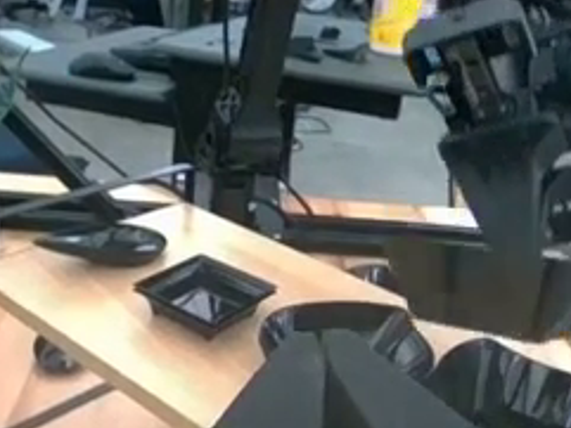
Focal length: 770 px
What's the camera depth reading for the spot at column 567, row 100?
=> 40.1 cm
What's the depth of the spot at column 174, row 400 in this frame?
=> 38.1 cm
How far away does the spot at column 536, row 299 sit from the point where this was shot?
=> 37.1 cm
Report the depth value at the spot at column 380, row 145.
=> 392.6 cm
